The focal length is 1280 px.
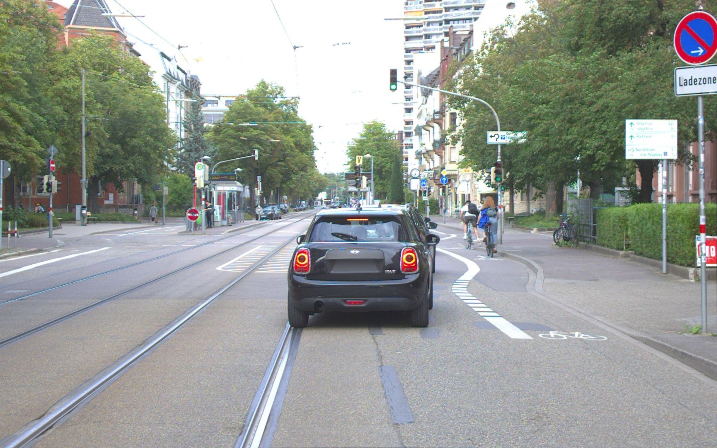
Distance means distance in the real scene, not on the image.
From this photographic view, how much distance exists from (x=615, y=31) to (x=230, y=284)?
15358mm

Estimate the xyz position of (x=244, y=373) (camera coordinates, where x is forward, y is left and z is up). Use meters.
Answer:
(11.46, 1.00, -1.37)

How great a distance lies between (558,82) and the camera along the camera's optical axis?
3467 cm

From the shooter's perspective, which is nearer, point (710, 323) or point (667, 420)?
point (667, 420)

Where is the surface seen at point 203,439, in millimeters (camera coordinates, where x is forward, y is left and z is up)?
(8364, 1000, -1427)

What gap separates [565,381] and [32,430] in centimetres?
477

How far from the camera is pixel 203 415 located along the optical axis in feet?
30.0

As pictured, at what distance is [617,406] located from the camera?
997 centimetres

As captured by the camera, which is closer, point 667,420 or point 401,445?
point 401,445

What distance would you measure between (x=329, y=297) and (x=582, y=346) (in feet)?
9.79

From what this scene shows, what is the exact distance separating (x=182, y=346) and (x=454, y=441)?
586 centimetres

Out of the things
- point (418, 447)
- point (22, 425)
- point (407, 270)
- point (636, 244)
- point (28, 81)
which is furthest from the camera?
point (28, 81)

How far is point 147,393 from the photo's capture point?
10214 mm

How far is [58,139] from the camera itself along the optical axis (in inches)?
3043

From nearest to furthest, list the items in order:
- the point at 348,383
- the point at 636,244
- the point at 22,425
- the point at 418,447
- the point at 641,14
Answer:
1. the point at 418,447
2. the point at 22,425
3. the point at 348,383
4. the point at 636,244
5. the point at 641,14

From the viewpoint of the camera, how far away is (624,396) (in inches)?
413

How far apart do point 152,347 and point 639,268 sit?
1532 cm

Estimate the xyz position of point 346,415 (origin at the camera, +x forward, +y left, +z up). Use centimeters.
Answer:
(920, 7, -140)

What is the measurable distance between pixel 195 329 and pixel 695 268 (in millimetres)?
11996

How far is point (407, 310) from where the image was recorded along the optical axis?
49.0ft

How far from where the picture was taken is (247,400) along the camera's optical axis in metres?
9.88

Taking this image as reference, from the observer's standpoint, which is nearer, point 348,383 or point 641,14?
point 348,383

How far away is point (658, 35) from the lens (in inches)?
1355
